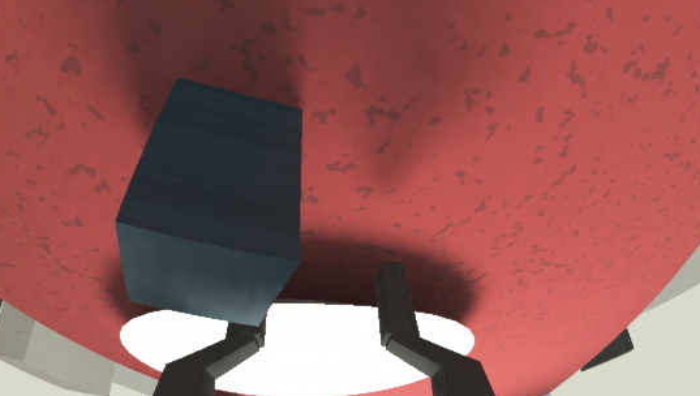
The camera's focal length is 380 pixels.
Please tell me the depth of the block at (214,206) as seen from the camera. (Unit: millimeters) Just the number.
72
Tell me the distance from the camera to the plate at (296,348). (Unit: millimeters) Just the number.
254
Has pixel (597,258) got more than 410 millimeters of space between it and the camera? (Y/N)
N.
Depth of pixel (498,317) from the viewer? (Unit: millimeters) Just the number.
253
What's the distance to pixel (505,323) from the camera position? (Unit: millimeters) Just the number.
269
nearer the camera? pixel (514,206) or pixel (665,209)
pixel (514,206)
